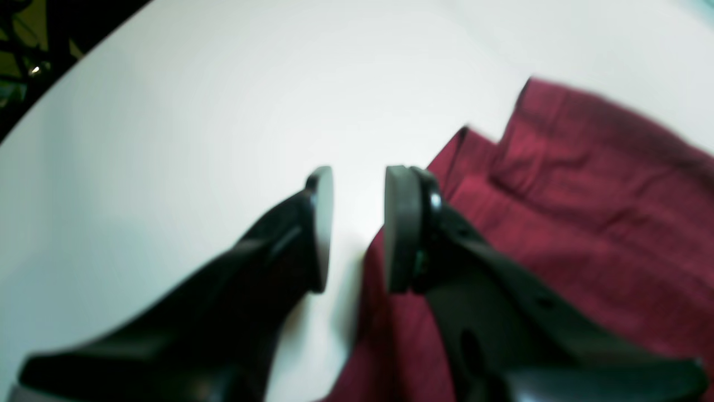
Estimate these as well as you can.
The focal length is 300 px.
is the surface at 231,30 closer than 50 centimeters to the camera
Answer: yes
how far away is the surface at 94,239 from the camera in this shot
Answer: 16.3 centimeters
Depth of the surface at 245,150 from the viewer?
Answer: 18.7 centimeters
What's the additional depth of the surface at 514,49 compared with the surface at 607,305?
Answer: 7.5 centimeters
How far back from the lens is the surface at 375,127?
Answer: 19.4 centimeters
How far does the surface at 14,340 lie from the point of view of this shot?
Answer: 14.1 centimeters
